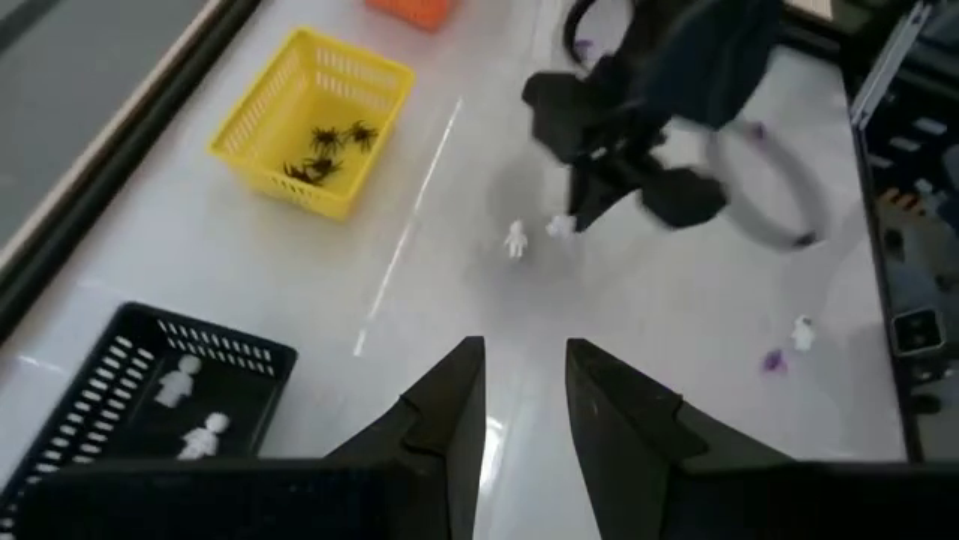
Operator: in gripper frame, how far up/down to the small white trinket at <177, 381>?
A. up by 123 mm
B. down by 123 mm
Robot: B
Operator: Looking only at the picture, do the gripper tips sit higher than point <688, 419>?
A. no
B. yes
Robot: B
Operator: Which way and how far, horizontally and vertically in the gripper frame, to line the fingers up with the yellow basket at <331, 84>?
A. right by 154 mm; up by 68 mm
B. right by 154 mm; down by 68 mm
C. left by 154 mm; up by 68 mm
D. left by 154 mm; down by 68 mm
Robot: C
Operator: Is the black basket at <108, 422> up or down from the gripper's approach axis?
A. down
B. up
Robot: A
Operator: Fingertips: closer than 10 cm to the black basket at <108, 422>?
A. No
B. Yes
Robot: A
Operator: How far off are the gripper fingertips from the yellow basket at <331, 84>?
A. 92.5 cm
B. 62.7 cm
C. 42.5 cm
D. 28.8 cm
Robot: C
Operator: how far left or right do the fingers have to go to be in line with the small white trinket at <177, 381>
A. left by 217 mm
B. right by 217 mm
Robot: A
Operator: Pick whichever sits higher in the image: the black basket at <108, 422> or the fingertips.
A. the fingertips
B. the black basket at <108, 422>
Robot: A
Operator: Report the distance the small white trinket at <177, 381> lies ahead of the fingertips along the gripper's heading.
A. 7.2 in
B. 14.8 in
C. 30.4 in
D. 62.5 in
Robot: A
